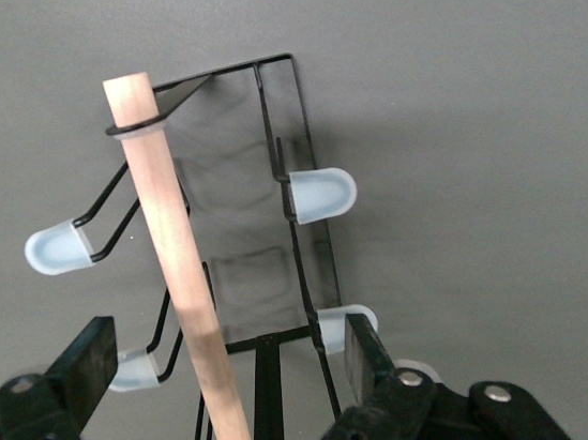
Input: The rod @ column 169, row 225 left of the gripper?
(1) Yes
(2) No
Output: (1)
